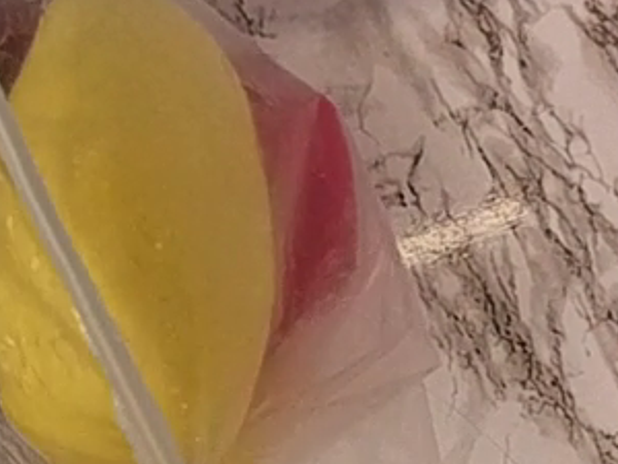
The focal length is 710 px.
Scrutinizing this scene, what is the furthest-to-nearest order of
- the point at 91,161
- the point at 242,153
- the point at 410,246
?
the point at 410,246, the point at 242,153, the point at 91,161

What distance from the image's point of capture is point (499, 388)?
33.2 cm

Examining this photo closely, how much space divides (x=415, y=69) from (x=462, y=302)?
11.4cm

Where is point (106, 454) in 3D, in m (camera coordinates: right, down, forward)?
(-0.034, 0.040, 0.118)

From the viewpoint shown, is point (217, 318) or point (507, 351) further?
point (507, 351)

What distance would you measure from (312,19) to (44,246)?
25.3 centimetres

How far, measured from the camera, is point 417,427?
32.4cm

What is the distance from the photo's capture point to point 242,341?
131 millimetres

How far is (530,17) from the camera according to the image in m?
0.35

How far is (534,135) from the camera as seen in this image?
0.35m

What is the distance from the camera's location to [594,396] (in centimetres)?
33.7

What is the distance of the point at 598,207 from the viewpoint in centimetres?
34.7

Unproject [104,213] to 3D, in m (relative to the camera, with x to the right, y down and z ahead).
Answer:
(-0.035, -0.003, 0.117)

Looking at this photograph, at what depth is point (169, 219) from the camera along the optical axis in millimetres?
124

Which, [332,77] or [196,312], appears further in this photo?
[332,77]

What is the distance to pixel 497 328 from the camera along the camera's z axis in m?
0.33

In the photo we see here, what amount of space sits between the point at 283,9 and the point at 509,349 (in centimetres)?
19.7

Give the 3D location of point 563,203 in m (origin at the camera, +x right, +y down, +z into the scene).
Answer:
(0.129, -0.012, 0.345)

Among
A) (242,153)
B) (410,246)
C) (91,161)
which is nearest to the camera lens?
(91,161)

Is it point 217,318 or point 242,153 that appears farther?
point 242,153

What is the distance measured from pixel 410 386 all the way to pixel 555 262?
9.4 centimetres

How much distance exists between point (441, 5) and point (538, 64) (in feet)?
0.19

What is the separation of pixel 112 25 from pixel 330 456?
230mm
